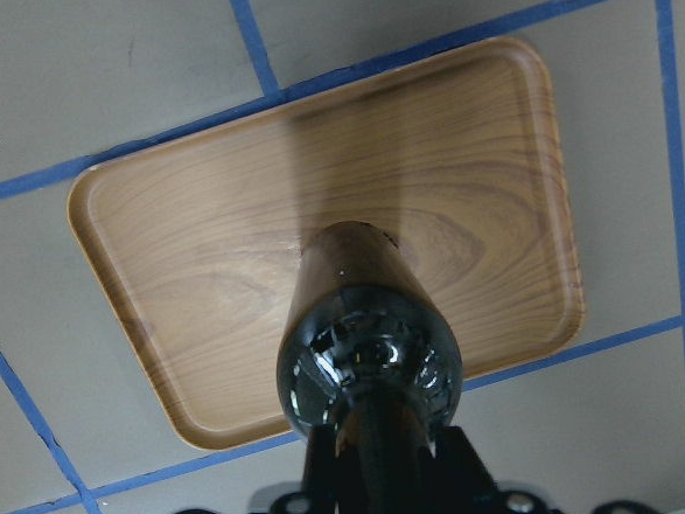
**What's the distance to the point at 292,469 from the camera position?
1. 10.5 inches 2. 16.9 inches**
2

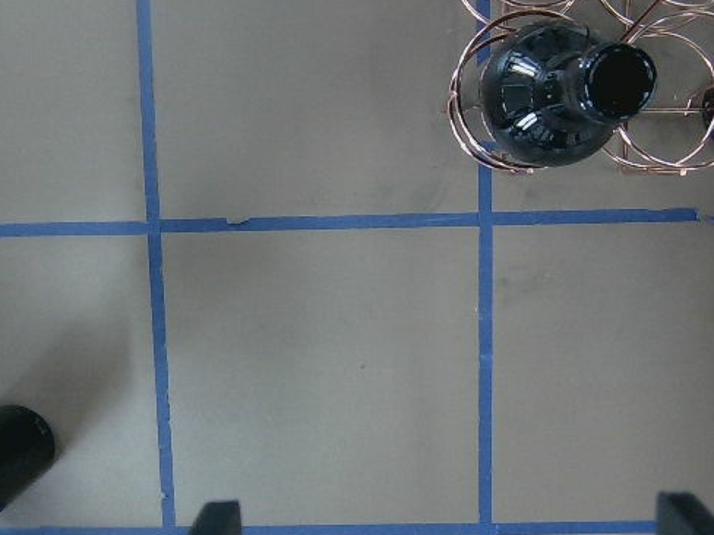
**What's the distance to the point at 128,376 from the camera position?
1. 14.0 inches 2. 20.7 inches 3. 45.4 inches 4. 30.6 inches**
2

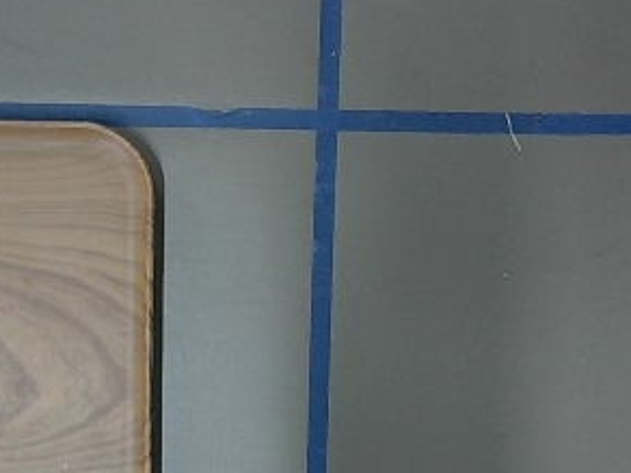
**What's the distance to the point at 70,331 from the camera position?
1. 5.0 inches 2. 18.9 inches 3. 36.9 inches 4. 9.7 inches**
2

